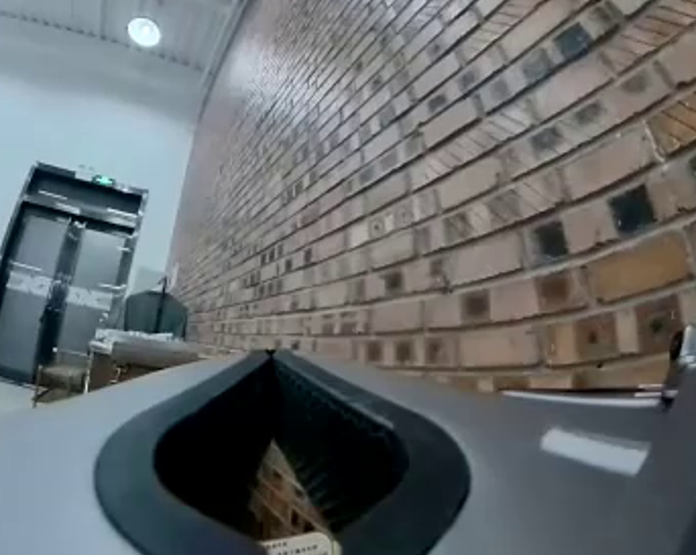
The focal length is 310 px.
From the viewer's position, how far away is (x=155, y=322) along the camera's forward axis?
5.951ft

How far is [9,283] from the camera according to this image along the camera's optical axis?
2482 millimetres

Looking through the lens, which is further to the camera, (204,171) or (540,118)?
(204,171)

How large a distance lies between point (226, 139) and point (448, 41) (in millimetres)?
1983

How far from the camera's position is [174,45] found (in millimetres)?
3728

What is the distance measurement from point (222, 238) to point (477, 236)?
1441 mm

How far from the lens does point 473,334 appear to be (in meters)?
0.454

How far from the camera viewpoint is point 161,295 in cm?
189.0

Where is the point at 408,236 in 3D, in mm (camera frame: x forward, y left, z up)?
(573, -111, 72)

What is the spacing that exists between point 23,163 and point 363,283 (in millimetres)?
5035

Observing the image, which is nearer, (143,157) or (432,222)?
(432,222)

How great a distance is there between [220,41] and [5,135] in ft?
12.175

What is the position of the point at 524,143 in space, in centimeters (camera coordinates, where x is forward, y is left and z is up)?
(40.5, -26.1, 17.6)

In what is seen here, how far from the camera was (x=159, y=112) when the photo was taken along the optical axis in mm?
3962

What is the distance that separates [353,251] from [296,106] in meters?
0.729

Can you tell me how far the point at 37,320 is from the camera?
2.718 meters

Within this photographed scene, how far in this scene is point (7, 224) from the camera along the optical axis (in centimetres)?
241.2

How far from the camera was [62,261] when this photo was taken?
298.6cm

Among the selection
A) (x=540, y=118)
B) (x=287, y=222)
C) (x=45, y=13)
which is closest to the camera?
(x=540, y=118)

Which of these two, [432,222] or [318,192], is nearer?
[432,222]

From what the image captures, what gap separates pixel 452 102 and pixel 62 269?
4.656 meters

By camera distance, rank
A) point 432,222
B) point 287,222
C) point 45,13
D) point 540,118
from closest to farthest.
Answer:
point 540,118 < point 432,222 < point 287,222 < point 45,13

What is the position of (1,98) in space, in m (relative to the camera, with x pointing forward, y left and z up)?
(2.142, 5.056, 2.448)
